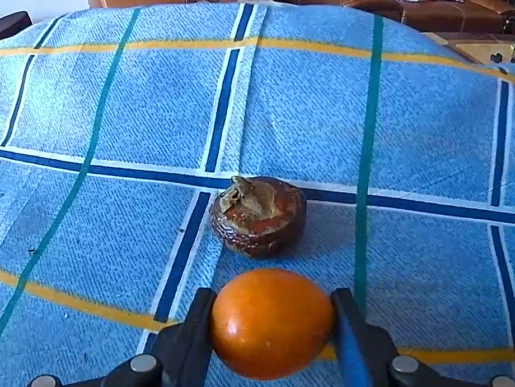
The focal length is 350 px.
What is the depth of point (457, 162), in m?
0.162
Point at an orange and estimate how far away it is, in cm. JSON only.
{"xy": [271, 317], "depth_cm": 9.3}
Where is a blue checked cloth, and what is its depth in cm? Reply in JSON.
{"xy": [22, 219], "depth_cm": 15.8}
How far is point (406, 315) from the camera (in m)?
0.132
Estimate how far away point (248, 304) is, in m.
0.095
